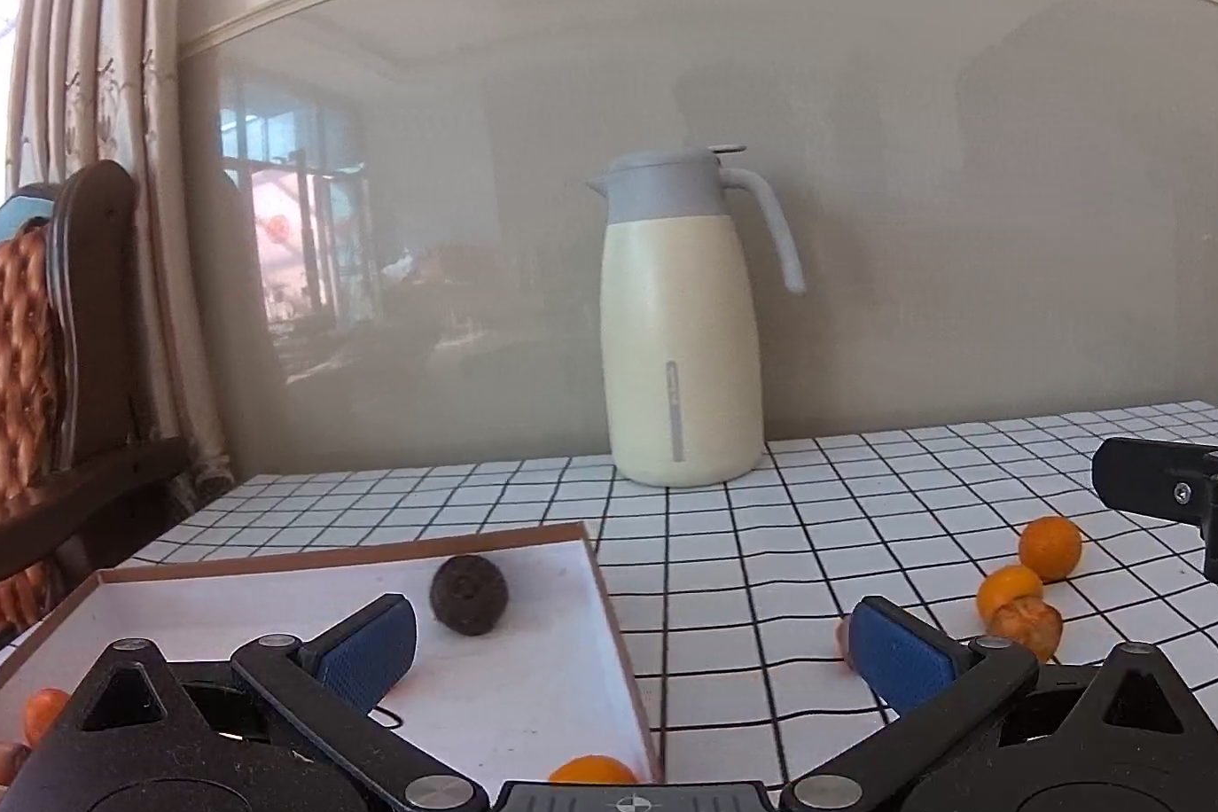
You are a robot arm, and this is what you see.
Comparing closeness to the camera, which of these claims is accurate: the orange at (x=1050, y=542) is nearer or the cream jug is nearer?
the orange is nearer

If this image were rotated 180 degrees, on which side of the orange at (x=1050, y=542) would the dark wrinkled fruit at (x=469, y=587) be, right or left?
right

Which direction, left or right, would the cream jug need to go to end up on the other side of the dark wrinkled fruit at (x=469, y=587) as seen by the camera?
left

Someone says the cream jug is farther from the camera than the dark wrinkled fruit at (x=469, y=587). Are they right?
yes

Which way, left or right in the camera view, would the cream jug need to slide to close the horizontal gap with the orange at (x=1050, y=542)?
right

